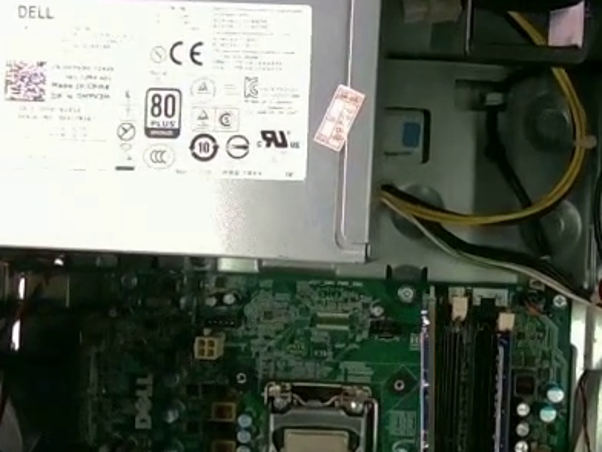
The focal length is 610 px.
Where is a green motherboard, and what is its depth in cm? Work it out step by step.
Location: (258, 406)
Opposite edges: (86, 446), (562, 449)
Size in the image = √((562 − 86)² + (449 − 446)²) = 476 px
Physical size ≈ 22.6 cm
Distance = focal length × physical size ÷ size in the image = 610 × 22.6 ÷ 476 = 29.0 cm
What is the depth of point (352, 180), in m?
0.15
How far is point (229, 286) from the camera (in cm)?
28.9
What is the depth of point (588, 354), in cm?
29.6
